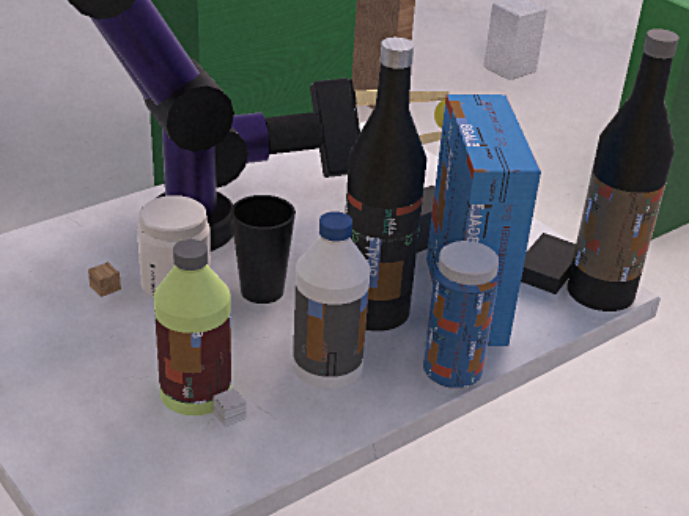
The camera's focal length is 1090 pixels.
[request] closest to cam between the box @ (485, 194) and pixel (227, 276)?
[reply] box @ (485, 194)
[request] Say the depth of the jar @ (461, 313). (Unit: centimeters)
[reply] 101.2
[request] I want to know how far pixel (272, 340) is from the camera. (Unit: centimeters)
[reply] 111.8
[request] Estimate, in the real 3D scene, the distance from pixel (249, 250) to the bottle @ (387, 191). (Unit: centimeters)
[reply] 17.0
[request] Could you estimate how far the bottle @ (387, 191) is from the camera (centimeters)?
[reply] 104.5
